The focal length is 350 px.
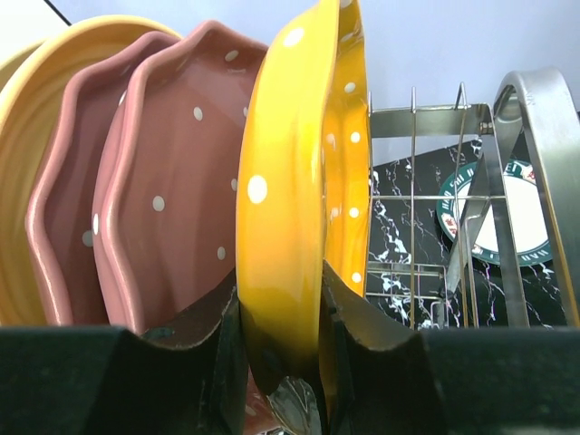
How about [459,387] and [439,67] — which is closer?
[459,387]

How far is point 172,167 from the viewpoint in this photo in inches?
4.76

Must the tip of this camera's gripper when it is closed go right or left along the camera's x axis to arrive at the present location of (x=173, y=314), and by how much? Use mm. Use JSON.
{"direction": "left", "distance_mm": 38}

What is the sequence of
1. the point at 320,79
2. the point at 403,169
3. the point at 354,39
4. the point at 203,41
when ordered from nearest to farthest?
the point at 320,79
the point at 203,41
the point at 354,39
the point at 403,169

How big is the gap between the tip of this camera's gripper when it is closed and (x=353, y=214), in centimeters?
11.2

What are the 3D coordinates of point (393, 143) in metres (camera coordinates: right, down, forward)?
(0.189, -0.143, 0.651)

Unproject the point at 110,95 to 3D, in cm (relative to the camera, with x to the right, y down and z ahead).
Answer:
(-6.6, -4.6, 12.8)

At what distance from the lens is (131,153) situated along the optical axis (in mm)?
104

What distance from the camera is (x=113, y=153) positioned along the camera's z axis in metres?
0.107

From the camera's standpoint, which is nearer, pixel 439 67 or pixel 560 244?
pixel 560 244

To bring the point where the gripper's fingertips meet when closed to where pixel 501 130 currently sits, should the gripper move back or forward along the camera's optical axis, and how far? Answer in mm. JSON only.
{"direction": "forward", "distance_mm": 81}

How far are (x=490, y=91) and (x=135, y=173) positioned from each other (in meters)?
0.633

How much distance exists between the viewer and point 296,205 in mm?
94

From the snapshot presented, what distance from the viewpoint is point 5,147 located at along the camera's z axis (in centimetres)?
10.8

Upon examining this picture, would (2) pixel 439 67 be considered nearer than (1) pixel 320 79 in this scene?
No

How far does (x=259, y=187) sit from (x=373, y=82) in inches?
19.68

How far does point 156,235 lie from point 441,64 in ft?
1.779

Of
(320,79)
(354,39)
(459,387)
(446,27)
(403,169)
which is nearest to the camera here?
(459,387)

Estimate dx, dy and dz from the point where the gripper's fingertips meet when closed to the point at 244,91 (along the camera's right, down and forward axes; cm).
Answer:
(-1.9, -7.8, 1.0)

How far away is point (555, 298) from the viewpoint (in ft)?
1.615

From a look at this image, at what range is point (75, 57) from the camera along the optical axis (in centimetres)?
12.7

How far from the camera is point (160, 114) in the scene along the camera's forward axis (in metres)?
0.118

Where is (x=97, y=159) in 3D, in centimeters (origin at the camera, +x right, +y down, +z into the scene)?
(-6.7, -2.1, 12.0)

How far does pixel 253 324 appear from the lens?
0.100 meters

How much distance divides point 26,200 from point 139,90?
52 millimetres

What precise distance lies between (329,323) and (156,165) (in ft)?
0.243

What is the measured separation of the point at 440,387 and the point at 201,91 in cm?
13.2
